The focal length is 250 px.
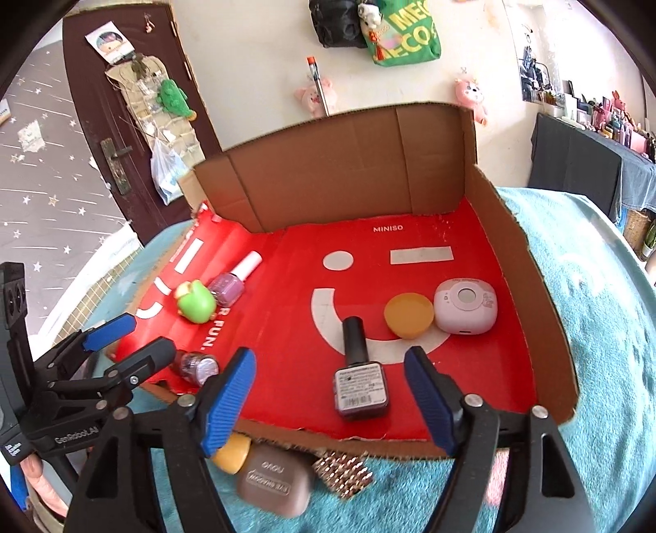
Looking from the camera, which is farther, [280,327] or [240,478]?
[280,327]

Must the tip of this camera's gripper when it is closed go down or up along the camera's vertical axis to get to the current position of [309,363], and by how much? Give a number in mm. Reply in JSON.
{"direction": "down", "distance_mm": 24}

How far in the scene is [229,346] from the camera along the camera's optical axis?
0.220 metres

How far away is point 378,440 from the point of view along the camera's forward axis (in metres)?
0.124

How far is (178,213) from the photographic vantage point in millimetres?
1002

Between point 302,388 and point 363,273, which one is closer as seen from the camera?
point 302,388

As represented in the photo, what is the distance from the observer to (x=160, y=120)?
77.5 cm

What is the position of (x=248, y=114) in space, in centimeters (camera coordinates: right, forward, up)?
(-44.6, 110.6, 94.5)

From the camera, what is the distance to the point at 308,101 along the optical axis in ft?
3.155

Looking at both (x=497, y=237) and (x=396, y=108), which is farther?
(x=396, y=108)

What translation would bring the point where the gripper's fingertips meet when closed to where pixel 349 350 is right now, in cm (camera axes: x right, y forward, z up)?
(1.3, 4.2, -0.9)

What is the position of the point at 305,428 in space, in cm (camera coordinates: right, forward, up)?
(-1.6, 14.9, -9.7)

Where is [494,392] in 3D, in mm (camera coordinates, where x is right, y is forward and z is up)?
(108, 127, -70)

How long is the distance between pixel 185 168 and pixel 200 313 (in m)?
0.999

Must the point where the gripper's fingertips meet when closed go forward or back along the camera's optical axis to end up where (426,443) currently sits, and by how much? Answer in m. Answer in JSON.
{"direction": "back", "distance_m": 0.021}

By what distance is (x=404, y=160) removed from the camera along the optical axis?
0.244 meters

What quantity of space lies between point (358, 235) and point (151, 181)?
1.060m

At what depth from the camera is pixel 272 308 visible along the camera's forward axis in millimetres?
240

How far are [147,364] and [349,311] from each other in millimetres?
161

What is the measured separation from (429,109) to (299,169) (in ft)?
0.540

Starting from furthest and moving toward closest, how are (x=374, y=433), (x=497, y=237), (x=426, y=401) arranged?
1. (x=497, y=237)
2. (x=374, y=433)
3. (x=426, y=401)

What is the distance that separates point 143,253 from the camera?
0.501 meters

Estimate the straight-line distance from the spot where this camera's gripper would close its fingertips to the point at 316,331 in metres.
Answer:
0.079

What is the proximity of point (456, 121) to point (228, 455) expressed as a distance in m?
0.346

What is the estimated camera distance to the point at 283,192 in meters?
0.305

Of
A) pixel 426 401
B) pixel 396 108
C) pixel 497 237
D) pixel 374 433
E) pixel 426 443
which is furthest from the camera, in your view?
pixel 396 108

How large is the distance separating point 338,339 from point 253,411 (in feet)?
0.289
